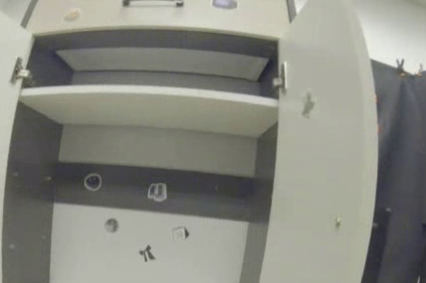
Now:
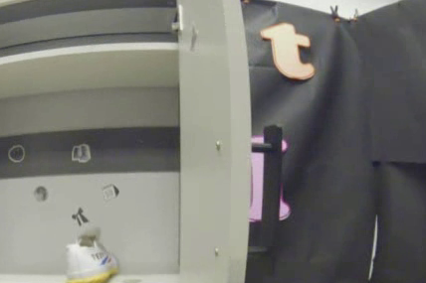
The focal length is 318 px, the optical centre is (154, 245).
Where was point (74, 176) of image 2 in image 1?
[146, 213]
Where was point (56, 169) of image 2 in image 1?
[130, 203]
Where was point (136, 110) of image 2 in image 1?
[217, 157]
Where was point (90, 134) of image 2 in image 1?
[168, 174]
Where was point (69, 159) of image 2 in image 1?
[144, 195]
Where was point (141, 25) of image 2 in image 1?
[228, 69]
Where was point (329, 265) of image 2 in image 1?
out of view
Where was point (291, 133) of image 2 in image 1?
hidden
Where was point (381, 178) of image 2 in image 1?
out of view
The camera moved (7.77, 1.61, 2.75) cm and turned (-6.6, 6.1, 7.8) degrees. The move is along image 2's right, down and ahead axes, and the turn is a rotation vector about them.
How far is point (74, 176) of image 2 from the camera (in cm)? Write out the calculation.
Same point in image 1: (146, 213)
Lens distortion: too large to triangulate
Estimated depth ~ 72.3 cm
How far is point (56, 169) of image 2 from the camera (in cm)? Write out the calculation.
Same point in image 1: (130, 203)
Lens distortion: too large to triangulate
Estimated depth ~ 71.7 cm
